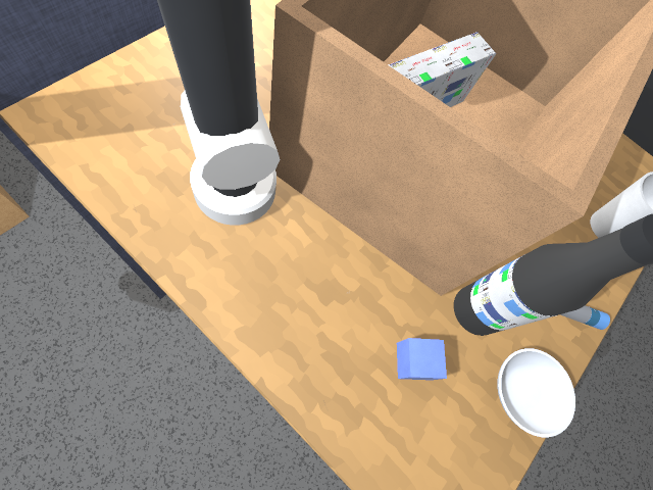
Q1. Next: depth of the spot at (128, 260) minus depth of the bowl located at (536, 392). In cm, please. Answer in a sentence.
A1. From the viewpoint, the spot at (128, 260) is farther than the bowl located at (536, 392) by approximately 49.4 cm.

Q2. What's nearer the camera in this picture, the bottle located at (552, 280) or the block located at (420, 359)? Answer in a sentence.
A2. Of the two, the bottle located at (552, 280) and the block located at (420, 359), the one nearest the camera is the bottle.

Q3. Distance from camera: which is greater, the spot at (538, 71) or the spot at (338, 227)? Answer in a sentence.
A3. Of the spot at (538, 71) and the spot at (338, 227), the one farther from the camera is the spot at (538, 71).

